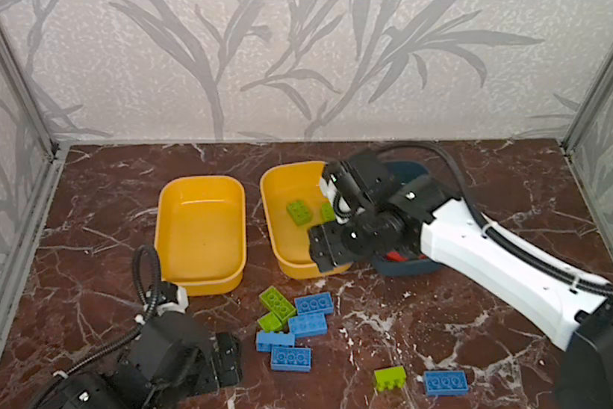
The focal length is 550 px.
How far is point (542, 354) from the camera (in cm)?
92.0
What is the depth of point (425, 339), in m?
0.94
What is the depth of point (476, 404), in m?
0.87
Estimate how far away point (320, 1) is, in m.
1.02
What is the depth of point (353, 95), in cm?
118.4
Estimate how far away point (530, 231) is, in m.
1.09
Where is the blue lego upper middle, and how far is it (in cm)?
(305, 322), 93.9 cm
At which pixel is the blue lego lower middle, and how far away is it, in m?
(283, 358), 0.901 m
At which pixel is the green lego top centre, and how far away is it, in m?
(279, 308), 0.953 m
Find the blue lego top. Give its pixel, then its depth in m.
(309, 304), 0.955 m
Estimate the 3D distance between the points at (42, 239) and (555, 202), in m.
1.04
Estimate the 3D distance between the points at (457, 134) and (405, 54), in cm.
26.3
